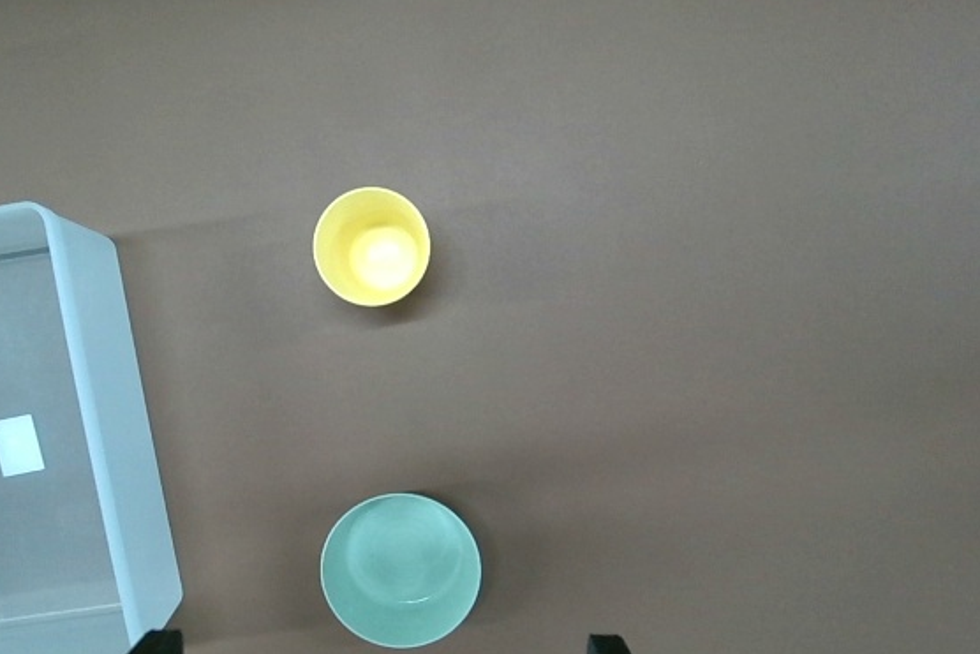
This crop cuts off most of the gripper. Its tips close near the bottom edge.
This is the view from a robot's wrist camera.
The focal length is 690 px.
TCP to the bowl at [400, 570] along tool axis (cm): 37.9
